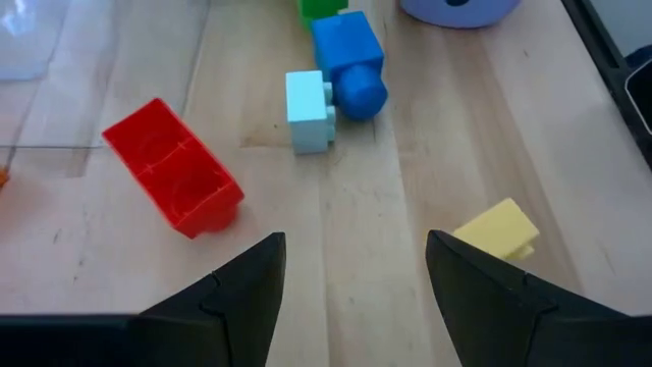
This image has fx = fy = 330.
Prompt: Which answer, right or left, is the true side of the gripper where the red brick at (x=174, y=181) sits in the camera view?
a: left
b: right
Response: a

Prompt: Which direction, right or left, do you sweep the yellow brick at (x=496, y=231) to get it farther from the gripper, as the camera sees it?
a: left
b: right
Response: b

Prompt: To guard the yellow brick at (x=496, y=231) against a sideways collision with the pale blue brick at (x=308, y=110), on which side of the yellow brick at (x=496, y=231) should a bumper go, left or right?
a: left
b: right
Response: a

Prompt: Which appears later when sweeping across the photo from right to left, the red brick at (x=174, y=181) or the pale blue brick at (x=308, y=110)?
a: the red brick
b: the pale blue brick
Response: a

